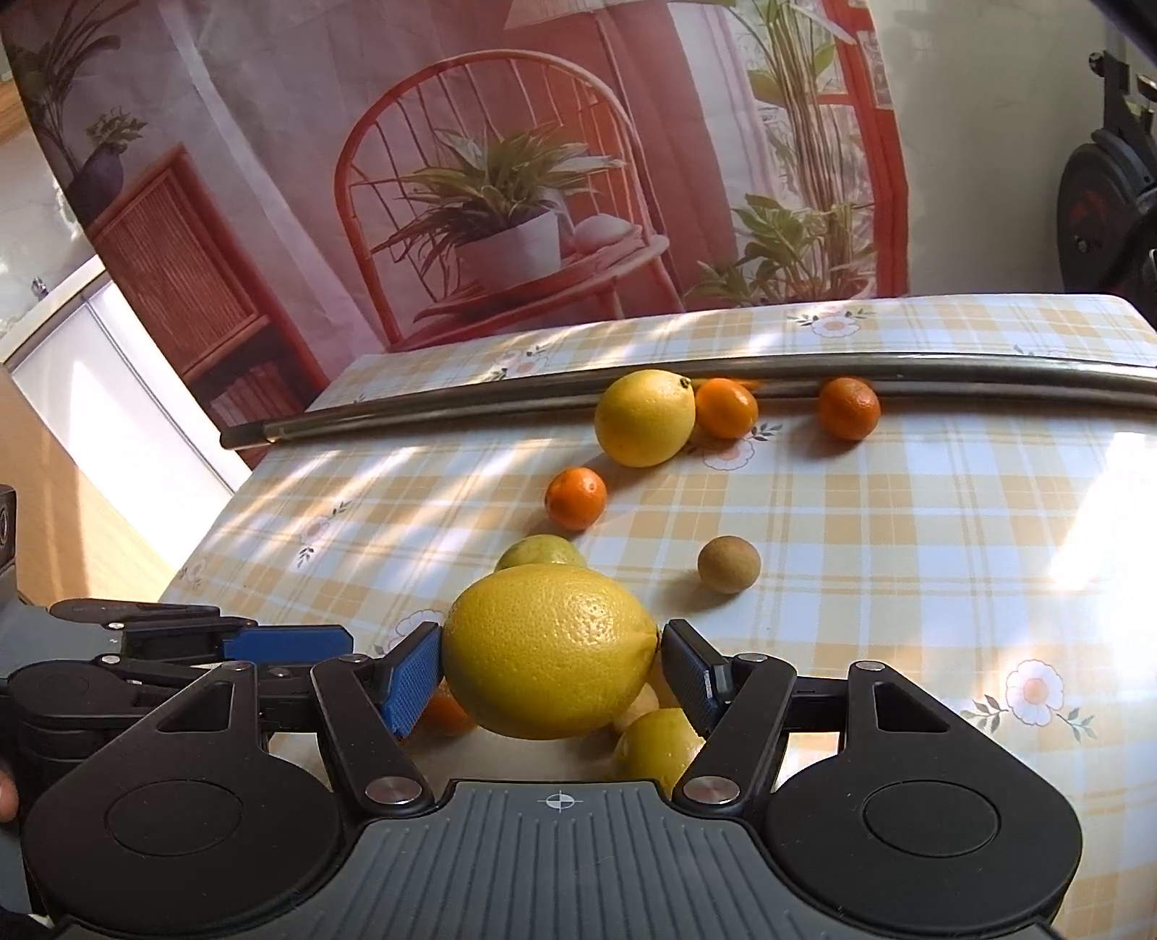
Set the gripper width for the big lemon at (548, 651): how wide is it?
2.0 in
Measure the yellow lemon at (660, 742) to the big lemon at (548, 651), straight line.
2.8 in
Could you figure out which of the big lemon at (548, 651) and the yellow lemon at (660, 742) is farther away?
The yellow lemon
